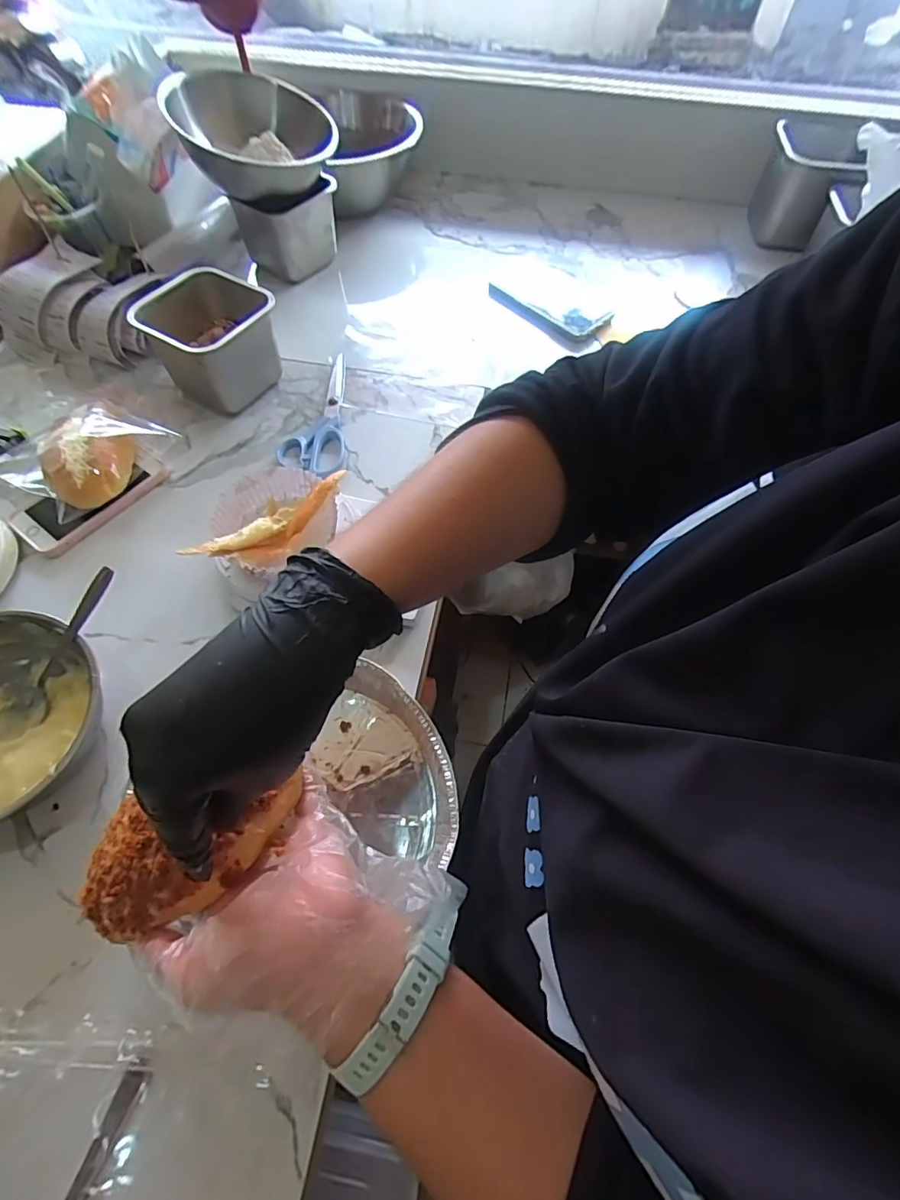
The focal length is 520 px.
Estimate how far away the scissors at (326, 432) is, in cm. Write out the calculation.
Opposite edges: (344, 357), (279, 463)
Real size across the view ~ 13.8 cm
Size in pixels = sqrt((344 - 279)**2 + (463 - 357)**2) = 124 px
Distance = focal length * real size / size in pixels = 520 * 13.8 / 124 = 57.9 cm
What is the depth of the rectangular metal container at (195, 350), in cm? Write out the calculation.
Opposite edges: (174, 277), (263, 395)
Real size across the view ~ 16.1 cm
Size in pixels = sqrt((263 - 174)**2 + (395 - 277)**2) = 148 px
Distance = focal length * real size / size in pixels = 520 * 16.1 / 148 = 56.6 cm
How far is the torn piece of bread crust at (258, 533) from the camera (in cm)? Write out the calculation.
Opposite edges: (180, 554), (345, 471)
Real size across the view ~ 15.0 cm
Size in pixels = sqrt((345 - 180)**2 + (554 - 471)**2) = 185 px
Distance = focal length * real size / size in pixels = 520 * 15.0 / 185 = 42.2 cm
